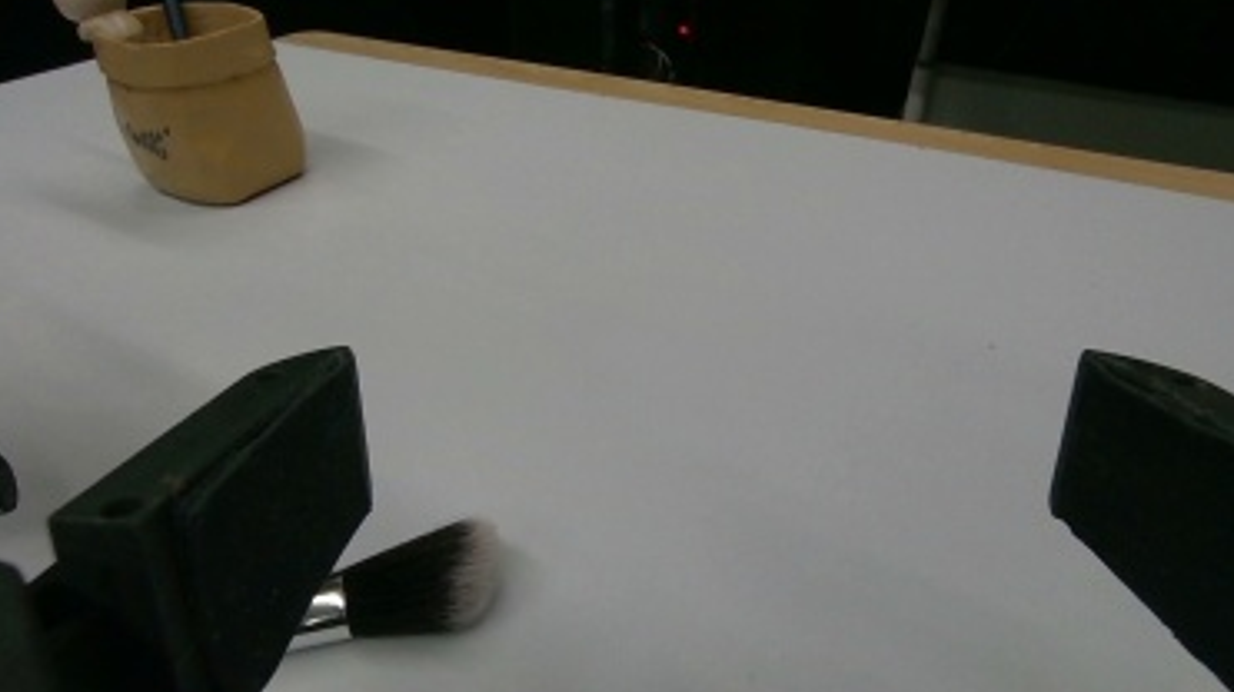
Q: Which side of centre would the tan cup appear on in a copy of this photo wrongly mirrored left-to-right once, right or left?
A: Right.
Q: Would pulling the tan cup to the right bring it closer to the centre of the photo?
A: Yes.
